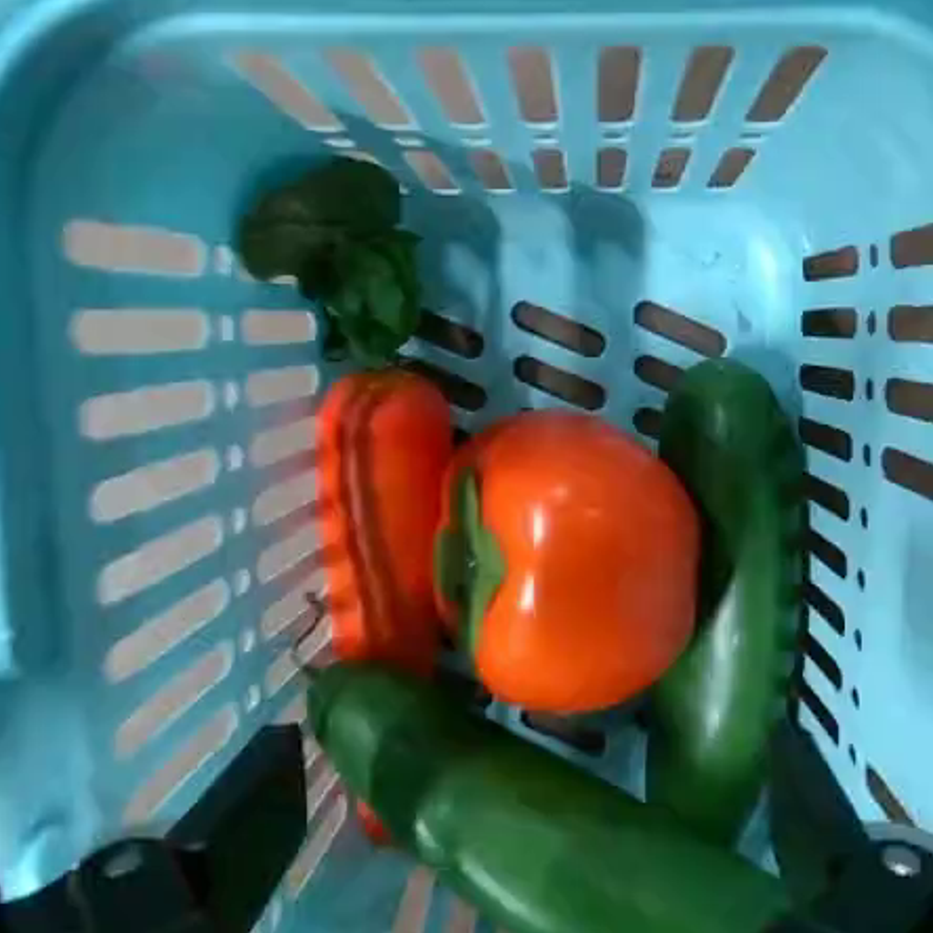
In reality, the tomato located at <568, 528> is 7.4 centimetres wide.
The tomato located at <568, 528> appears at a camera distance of 20.8 centimetres.
